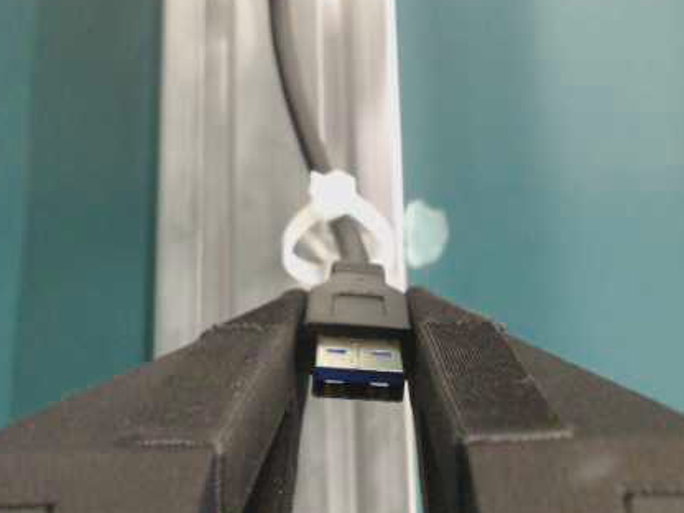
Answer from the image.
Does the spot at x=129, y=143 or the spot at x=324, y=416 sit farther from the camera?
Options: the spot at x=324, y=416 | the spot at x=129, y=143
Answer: the spot at x=129, y=143
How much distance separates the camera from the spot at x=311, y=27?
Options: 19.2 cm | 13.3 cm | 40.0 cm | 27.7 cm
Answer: 27.7 cm
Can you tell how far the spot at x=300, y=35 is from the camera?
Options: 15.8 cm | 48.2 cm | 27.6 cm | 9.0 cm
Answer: 27.6 cm
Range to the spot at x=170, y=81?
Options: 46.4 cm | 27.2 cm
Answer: 27.2 cm
